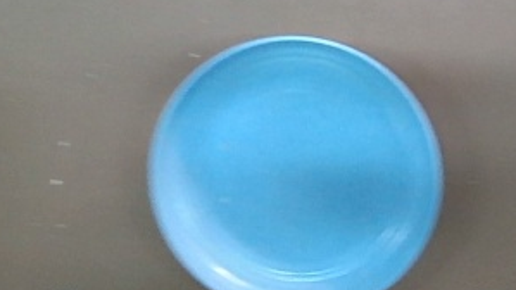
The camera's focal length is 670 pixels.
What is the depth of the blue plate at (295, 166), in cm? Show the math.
Physical span ~ 20.0 cm
Edges: (151, 176), (440, 176)
Span in pixels = 440 - 151 = 289 px
Distance = focal length * physical span / span in pixels = 670 * 20.0 / 289 = 46.4 cm
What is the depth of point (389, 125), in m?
0.461
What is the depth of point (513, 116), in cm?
46.9
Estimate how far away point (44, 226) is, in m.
0.498
